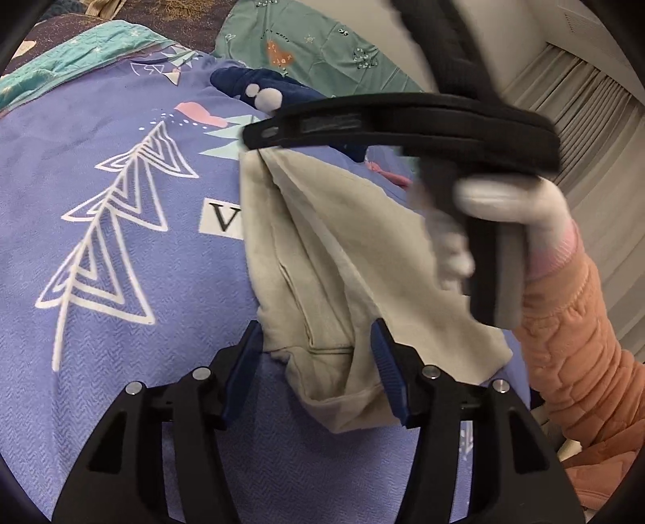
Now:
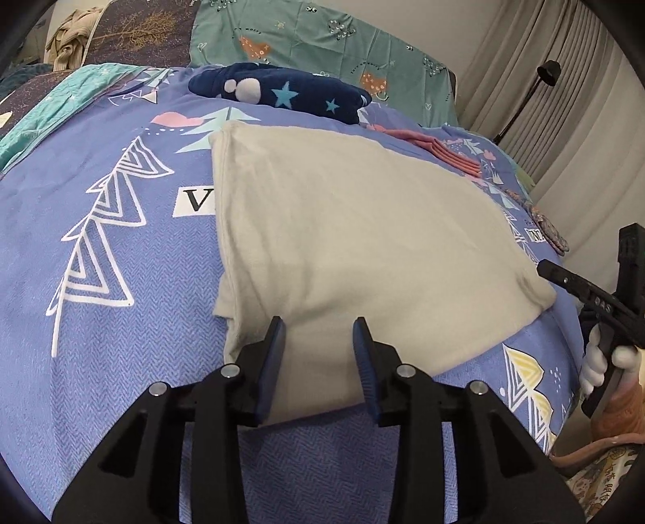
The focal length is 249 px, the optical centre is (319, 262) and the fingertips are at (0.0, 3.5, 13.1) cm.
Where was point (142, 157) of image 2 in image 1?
[165, 148]
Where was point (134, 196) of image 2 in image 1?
[154, 192]
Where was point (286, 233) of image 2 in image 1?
[310, 275]
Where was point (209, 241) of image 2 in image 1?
[238, 269]
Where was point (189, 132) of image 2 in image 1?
[213, 133]
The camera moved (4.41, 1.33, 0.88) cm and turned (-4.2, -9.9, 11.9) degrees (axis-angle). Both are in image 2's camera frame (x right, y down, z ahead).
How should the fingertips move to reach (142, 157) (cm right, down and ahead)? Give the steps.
In image 1: (165, 148)
Lens distortion: too large to triangulate
Depth ≈ 17.3 cm
Right of the camera ≈ -16.5 cm
Down from the camera ≈ -9.8 cm
From the fingertips = (right, down, depth) - fingertips = (-16.5, -9.8, 17.3) - (0.0, 3.5, 13.1) = (-16.5, -13.3, 4.2) cm
Between the fingers? no
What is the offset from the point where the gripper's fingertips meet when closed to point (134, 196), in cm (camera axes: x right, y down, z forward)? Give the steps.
In image 1: (154, 192)
Lens distortion: too large to triangulate
Depth ≈ 14.6 cm
Right of the camera ≈ -14.2 cm
Down from the camera ≈ -5.0 cm
From the fingertips = (right, down, depth) - fingertips = (-14.2, -5.0, 14.6) - (0.0, 3.5, 13.1) = (-14.2, -8.5, 1.5) cm
Between the fingers? no
